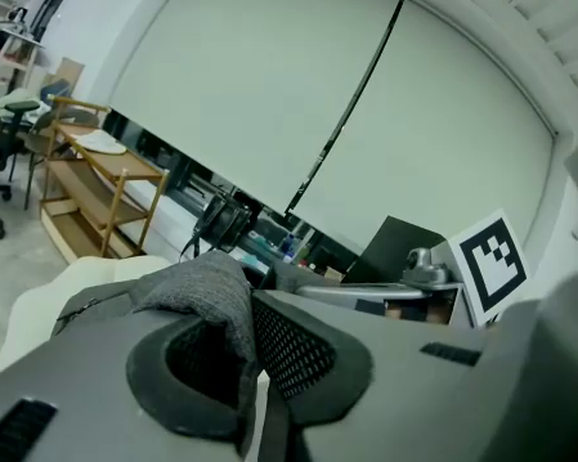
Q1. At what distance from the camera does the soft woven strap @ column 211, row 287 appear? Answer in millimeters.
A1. Looks like 95mm.

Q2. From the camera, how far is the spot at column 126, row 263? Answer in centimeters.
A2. Close to 55.0cm.

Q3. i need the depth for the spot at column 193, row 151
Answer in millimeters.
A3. 1011mm or so.

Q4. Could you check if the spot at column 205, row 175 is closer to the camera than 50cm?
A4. no

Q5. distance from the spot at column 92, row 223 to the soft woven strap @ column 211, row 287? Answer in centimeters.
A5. Estimated: 137.7cm.

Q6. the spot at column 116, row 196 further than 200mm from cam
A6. yes

